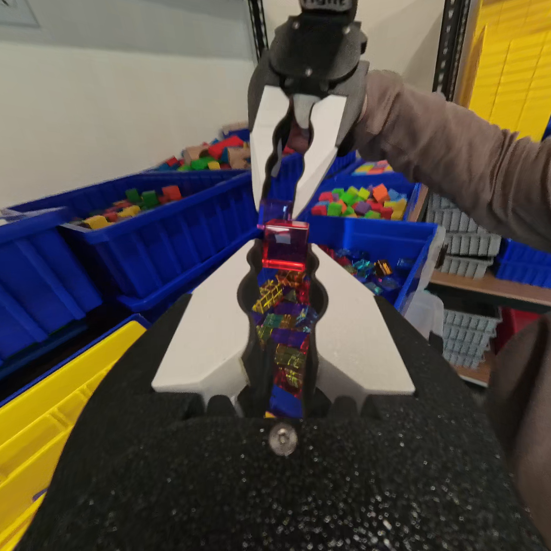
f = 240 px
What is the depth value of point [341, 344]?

Maybe 74 millimetres.

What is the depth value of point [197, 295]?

Maybe 94 millimetres.

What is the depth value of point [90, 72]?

Maybe 525 millimetres.

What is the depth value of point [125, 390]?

Maybe 63 millimetres.

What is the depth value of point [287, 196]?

Maybe 518 millimetres.

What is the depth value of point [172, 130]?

Maybe 689 millimetres.

